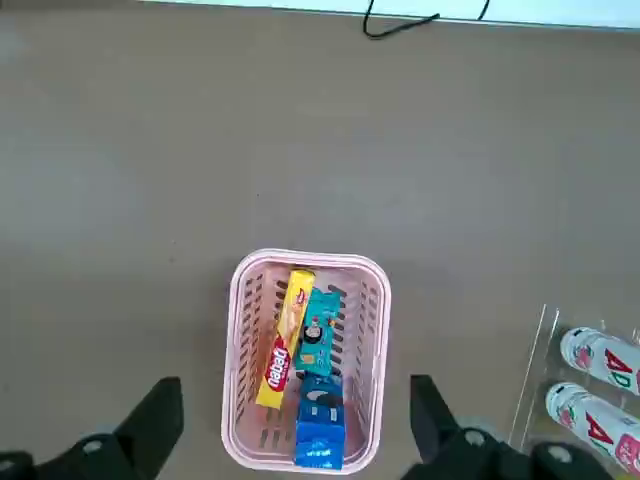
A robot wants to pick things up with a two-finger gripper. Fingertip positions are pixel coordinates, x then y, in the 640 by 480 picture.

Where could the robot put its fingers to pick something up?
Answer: [[270, 329], [304, 338]]

